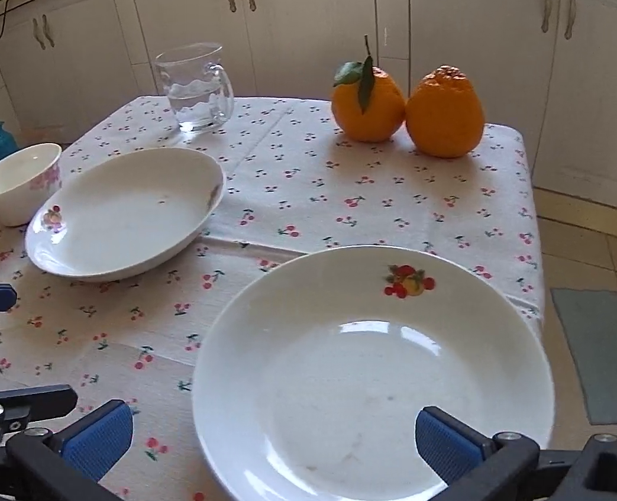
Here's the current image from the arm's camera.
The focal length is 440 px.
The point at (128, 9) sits 1.186 meters from the camera.
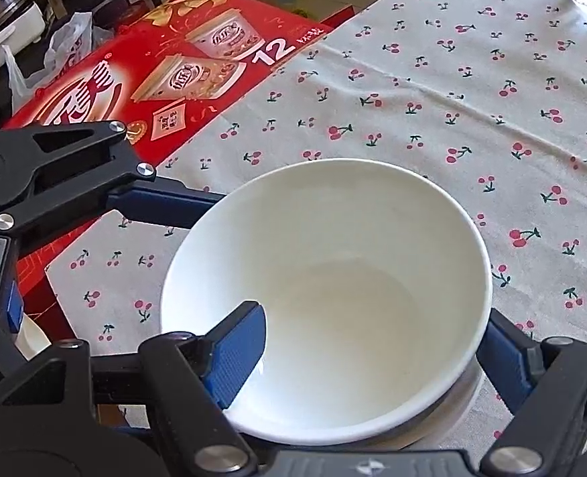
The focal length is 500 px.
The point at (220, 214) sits 0.174 meters from the camera.
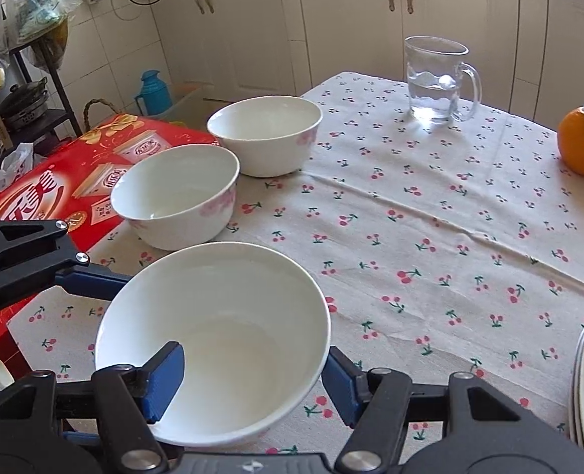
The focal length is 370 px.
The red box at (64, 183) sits 0.477 meters from the camera.
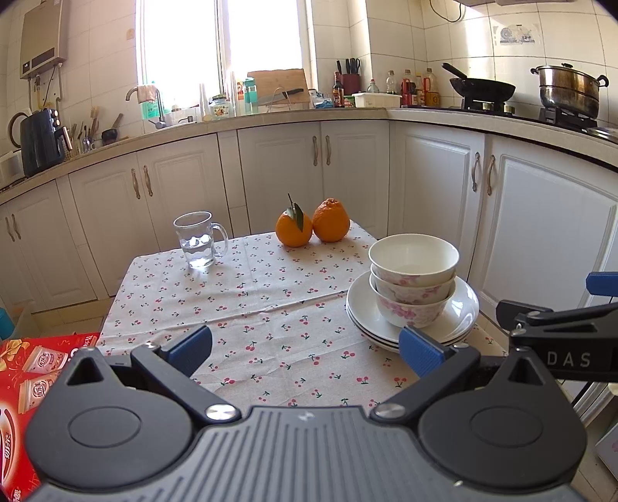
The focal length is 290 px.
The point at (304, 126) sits 1.202 meters from the camera.
